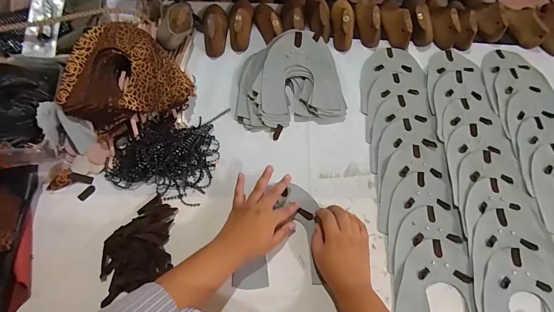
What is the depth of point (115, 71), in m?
0.489
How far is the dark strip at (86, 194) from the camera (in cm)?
48.7
